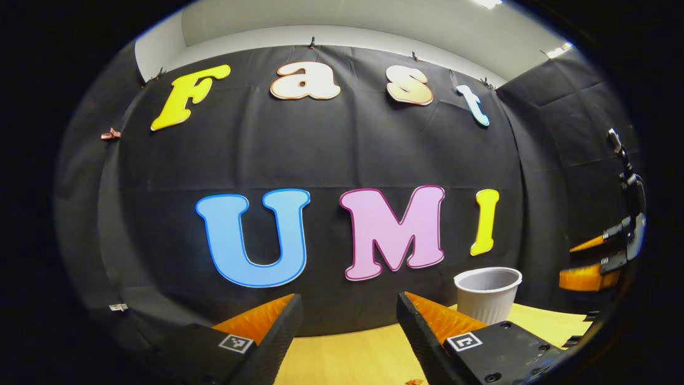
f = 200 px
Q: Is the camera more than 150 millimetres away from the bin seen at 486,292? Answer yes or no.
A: Yes
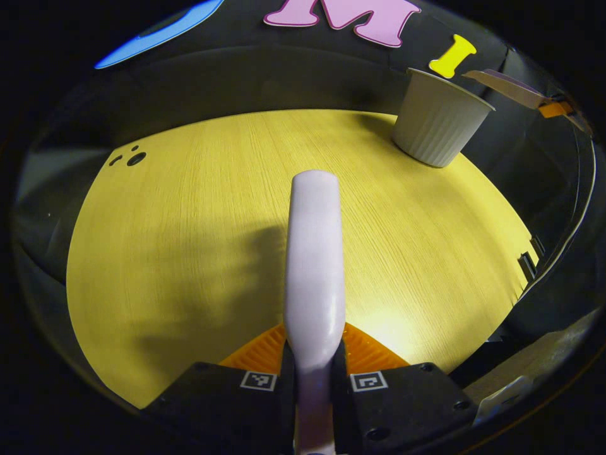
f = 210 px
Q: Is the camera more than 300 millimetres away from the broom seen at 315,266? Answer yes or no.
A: No
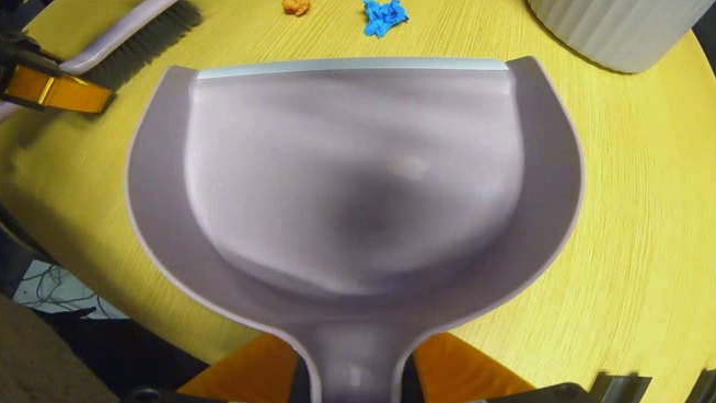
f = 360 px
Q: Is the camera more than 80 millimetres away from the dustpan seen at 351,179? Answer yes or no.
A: Yes
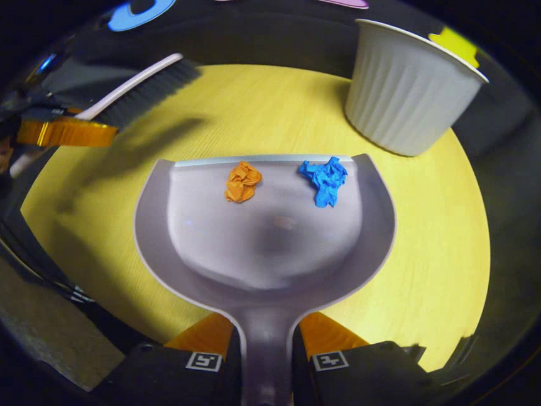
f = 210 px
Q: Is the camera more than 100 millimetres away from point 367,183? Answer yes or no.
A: Yes
